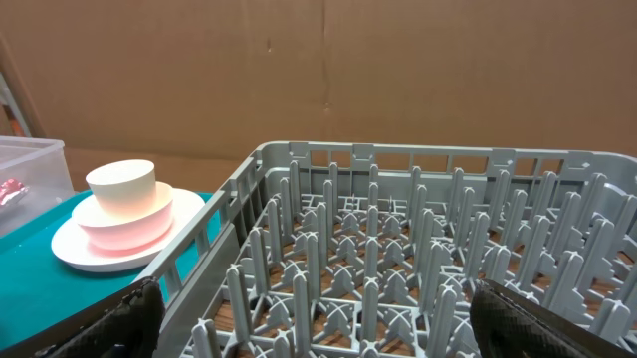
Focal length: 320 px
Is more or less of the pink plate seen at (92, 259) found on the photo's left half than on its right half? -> more
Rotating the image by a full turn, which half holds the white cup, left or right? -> left
